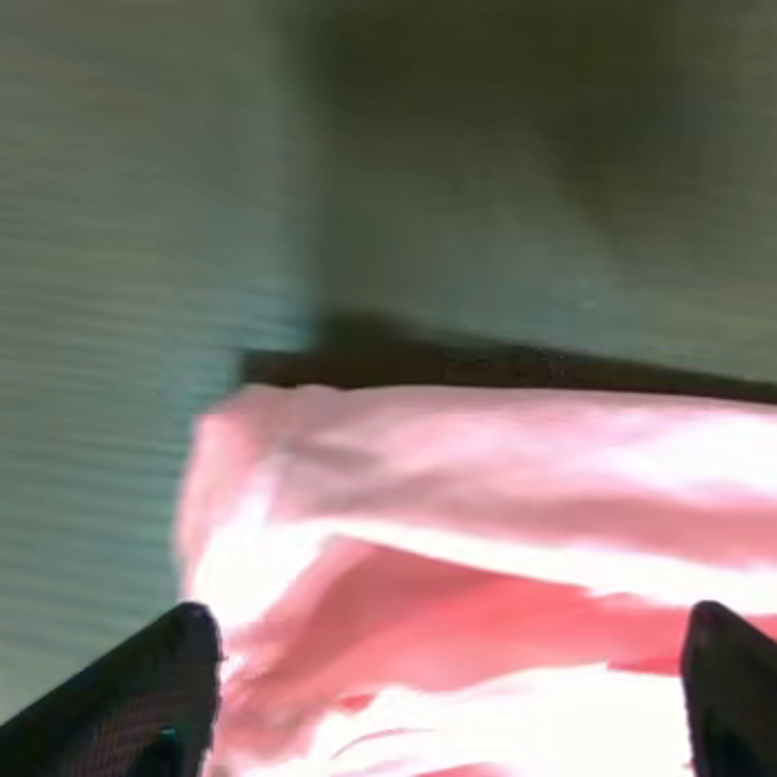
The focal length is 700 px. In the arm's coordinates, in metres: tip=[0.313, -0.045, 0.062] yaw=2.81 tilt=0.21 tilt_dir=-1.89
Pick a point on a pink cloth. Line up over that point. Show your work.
Pink cloth: pixel (456, 547)
Going straight down, the gripper lands at: (435, 482)
Gap right in the image ~ 0.005 m
Gap up in the image ~ -0.014 m
Image right, in the arm's axes = (cos(yaw), sin(yaw)) = (cos(2.81), sin(2.81)) = (-0.946, 0.326)
Image up, in the arm's axes = (-sin(yaw), cos(yaw)) = (-0.326, -0.946)
Move = gap right * image right + gap up * image up = 0.005 * (-0.946, 0.326) + (-0.014) * (-0.326, -0.946) = (0.000, 0.015) m
New position = tip + move = (0.313, -0.045) + (0.000, 0.015) = (0.313, -0.030) m
Length of the move = sqrt(0.000**2 + 0.015**2) = 0.015 m
Lined up to begin with (within 0.02 m)? 0.015 < 0.02, so yes
